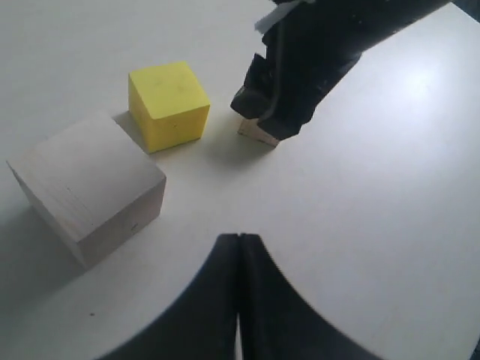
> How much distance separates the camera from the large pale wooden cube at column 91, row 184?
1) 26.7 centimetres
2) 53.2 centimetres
1) 26.7 centimetres
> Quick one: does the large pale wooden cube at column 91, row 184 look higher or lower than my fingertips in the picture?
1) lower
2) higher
2) higher
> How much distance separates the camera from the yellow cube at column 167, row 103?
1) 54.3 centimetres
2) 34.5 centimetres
2) 34.5 centimetres
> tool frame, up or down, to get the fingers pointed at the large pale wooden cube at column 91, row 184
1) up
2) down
2) down
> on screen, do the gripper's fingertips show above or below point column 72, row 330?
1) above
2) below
1) above
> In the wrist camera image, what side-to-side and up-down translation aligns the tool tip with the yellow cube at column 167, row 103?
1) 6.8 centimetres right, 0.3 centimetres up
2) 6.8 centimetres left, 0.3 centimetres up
2) 6.8 centimetres left, 0.3 centimetres up
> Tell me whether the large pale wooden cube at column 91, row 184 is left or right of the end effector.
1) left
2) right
1) left
